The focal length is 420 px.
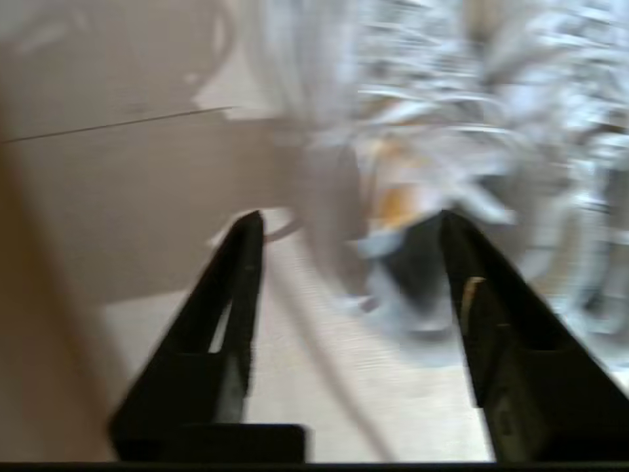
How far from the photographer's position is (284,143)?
0.933 ft

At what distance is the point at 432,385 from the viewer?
1.174 feet

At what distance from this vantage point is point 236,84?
0.883 ft

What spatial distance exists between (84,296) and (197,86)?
0.566 ft

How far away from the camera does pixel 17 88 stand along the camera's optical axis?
0.264m

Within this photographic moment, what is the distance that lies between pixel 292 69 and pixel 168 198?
0.120 m

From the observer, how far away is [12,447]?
0.330m

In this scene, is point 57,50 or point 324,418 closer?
point 57,50

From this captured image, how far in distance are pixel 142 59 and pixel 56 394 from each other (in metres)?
0.258

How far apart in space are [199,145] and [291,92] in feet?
0.231

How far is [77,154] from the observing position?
0.277 metres

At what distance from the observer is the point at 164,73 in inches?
10.39

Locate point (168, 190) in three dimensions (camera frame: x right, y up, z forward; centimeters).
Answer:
(-9.9, 3.1, 28.8)

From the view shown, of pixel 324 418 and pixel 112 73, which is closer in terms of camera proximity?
pixel 112 73

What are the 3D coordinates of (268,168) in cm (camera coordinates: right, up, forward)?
(-3.1, 4.6, 29.0)

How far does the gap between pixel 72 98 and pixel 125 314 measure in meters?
0.154

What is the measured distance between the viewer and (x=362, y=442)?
0.371 metres

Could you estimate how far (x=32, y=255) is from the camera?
0.968ft

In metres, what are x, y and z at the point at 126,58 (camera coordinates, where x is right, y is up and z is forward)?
(-0.116, 0.109, 0.259)

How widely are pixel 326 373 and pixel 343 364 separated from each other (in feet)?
0.052
